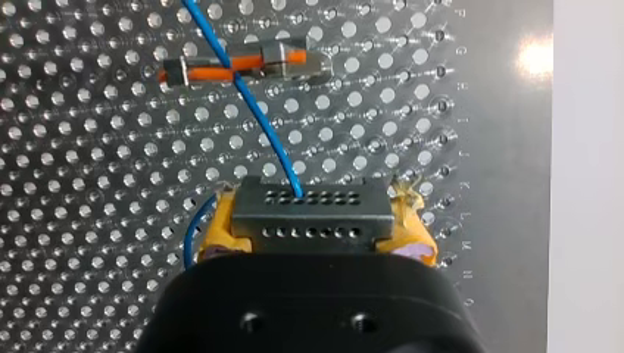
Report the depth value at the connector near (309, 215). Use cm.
14 cm
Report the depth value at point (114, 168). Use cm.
33 cm
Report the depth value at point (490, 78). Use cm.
28 cm
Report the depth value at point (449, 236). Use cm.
31 cm
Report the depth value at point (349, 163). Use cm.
31 cm
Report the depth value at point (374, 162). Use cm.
31 cm
